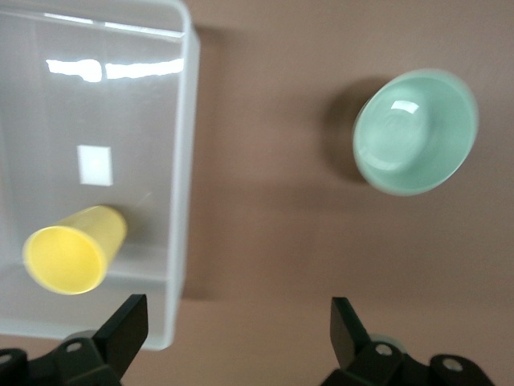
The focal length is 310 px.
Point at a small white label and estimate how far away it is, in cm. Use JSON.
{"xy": [95, 164], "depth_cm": 35.9}
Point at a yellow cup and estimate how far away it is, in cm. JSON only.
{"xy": [69, 257], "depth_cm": 33.2}
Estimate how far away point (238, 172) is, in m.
0.363
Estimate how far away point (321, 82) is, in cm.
33.2
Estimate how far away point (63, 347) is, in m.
0.104
